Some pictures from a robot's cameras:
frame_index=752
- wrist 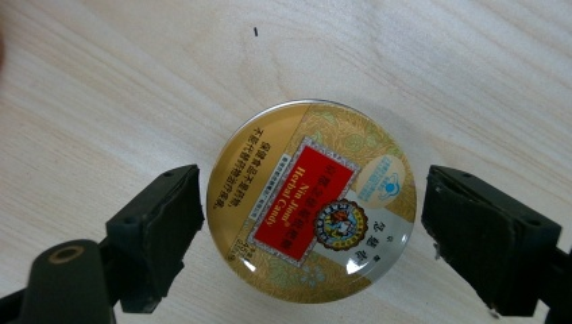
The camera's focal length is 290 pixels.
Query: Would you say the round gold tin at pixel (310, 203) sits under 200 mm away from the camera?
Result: yes
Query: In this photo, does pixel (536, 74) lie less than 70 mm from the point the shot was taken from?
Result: no
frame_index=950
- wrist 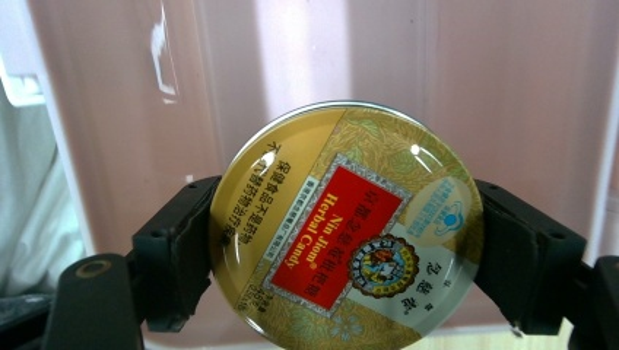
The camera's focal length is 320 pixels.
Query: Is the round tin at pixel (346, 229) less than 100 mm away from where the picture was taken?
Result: yes
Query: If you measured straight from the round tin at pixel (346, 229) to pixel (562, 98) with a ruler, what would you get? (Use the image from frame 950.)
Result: approx 226 mm
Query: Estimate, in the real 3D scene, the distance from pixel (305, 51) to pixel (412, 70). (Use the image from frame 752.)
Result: Approximately 41 mm.
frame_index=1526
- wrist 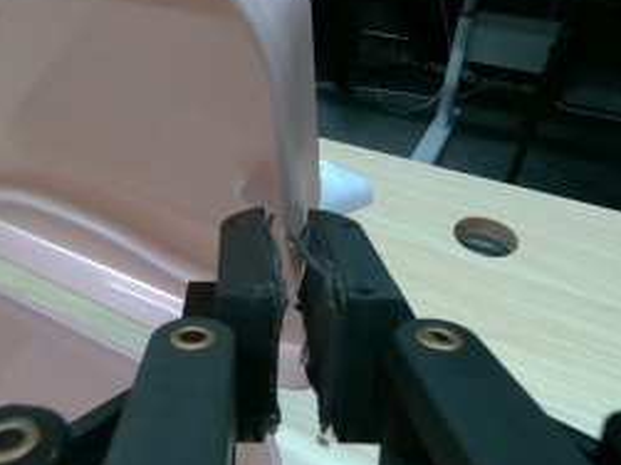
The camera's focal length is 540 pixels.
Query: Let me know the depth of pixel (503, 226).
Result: The camera is 474 mm from pixel (503, 226).
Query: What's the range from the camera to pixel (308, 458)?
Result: That's 304 mm.
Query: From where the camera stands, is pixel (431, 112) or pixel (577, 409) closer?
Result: The nearer one is pixel (577, 409).
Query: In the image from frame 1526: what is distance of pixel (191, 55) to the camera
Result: 120 mm.
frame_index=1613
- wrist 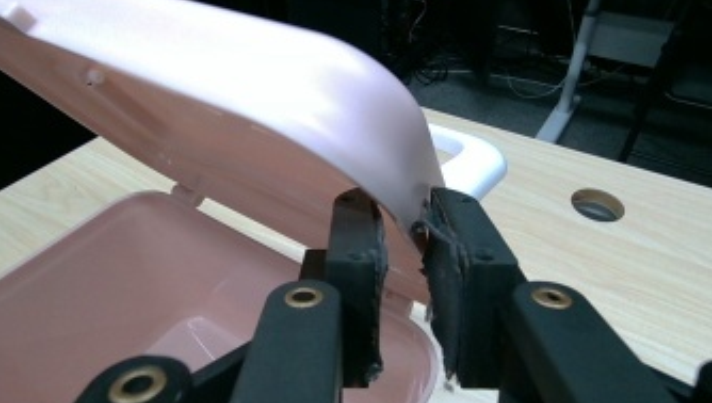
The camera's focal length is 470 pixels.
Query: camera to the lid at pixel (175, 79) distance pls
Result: Close to 90 mm.
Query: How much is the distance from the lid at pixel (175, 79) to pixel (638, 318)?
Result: They're about 386 mm apart.
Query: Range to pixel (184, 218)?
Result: Looks like 287 mm.
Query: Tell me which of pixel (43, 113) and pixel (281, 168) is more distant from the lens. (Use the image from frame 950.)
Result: Pixel (43, 113), by depth.
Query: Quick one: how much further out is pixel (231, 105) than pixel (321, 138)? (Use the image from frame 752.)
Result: 22 mm more distance.
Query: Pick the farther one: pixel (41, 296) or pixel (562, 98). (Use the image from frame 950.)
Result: The more distant is pixel (41, 296).
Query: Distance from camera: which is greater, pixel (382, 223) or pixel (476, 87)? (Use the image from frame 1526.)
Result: That's pixel (476, 87).
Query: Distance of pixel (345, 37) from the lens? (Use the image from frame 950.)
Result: Close to 197 mm.
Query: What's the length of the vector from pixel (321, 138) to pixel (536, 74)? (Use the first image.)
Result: About 91 mm, straight-line.
